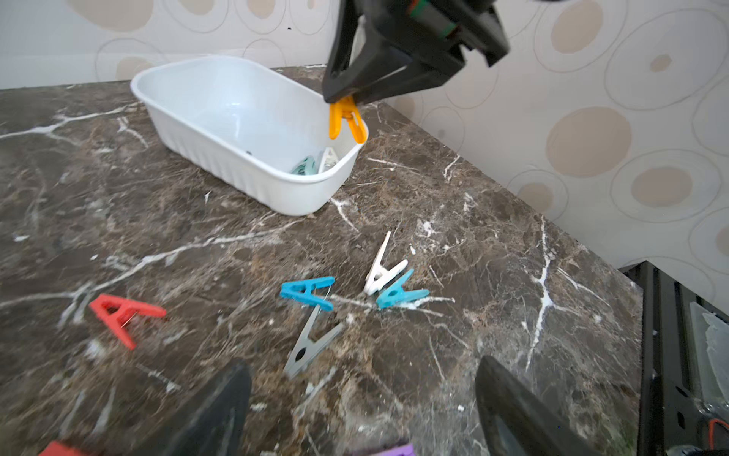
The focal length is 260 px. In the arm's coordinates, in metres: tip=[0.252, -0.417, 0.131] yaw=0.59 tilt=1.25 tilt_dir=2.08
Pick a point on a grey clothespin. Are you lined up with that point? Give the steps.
Grey clothespin: at (312, 343)
Spot straight below the gripper: (318, 427)
Error right in the image ≈ -0.012 m
Error up in the image ≈ 0.049 m
Image right, in the arm's axes = (cos(yaw), sin(yaw)) = (cos(0.59), sin(0.59)) = (0.831, 0.556)
Image up, in the arm's axes = (-sin(yaw), cos(yaw)) = (-0.556, 0.831)
Move = error right × image right + error up × image up = -0.012 × (0.831, 0.556) + 0.049 × (-0.556, 0.831) = (-0.037, 0.034) m
New position = tip + move = (0.252, -0.417) + (-0.037, 0.034) = (0.215, -0.383) m
Distance to move = √((-0.037)² + 0.034²) = 0.050 m
Lined up (within 0.02 m)? 0.050 ≥ 0.02, so no
